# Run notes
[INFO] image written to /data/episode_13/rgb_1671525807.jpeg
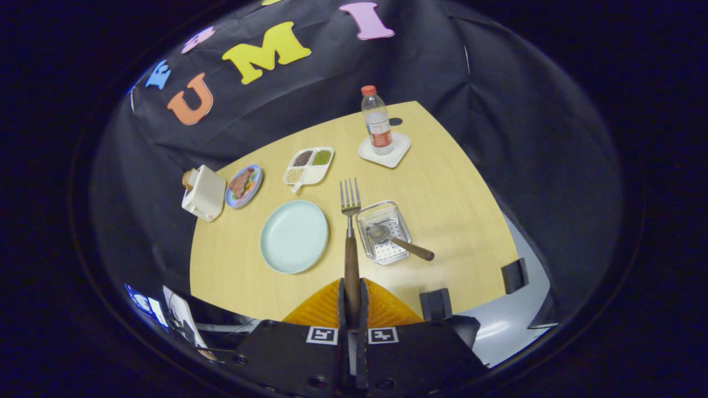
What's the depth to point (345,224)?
Around 0.408 m.
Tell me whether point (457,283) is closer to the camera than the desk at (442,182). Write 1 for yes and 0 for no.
1
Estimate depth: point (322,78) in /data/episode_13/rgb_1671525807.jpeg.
It's 0.588 m away.
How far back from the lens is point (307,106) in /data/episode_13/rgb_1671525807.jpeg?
Estimated at 0.707 m.
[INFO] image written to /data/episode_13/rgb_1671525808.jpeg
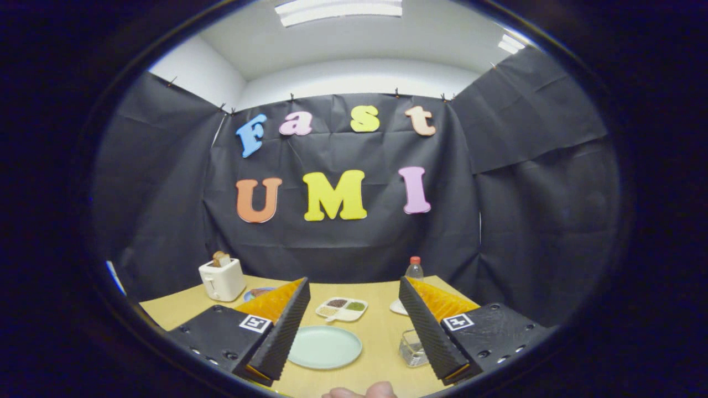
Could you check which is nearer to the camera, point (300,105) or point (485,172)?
Point (485,172) is the nearer one.
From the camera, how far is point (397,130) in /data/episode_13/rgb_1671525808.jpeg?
Its depth is about 1.072 m.
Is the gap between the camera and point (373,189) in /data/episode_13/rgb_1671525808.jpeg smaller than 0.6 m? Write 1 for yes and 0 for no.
0
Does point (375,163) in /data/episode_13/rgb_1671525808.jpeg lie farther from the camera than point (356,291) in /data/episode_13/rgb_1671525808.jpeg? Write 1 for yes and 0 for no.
1
